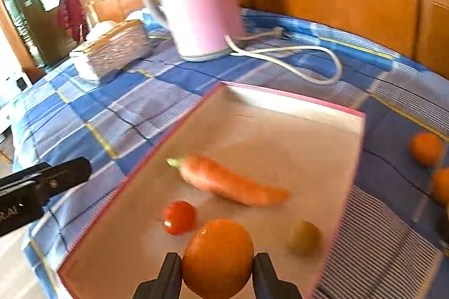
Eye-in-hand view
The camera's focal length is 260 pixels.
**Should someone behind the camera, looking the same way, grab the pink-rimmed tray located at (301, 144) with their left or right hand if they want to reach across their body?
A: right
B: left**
B

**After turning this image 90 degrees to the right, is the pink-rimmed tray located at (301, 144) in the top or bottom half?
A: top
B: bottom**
B

